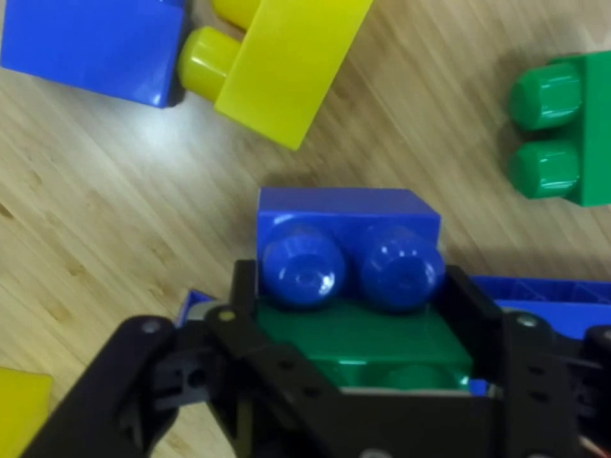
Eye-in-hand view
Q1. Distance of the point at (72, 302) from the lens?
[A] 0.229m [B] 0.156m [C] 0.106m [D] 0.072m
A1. A

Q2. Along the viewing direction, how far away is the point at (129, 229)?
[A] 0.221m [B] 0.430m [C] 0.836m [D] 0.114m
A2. A

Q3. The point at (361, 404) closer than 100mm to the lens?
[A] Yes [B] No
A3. A

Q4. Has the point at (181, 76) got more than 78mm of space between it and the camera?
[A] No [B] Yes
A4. B

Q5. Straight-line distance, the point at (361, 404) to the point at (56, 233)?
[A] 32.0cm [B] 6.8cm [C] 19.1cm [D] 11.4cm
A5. C

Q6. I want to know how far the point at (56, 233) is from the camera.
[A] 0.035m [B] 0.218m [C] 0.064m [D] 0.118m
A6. B

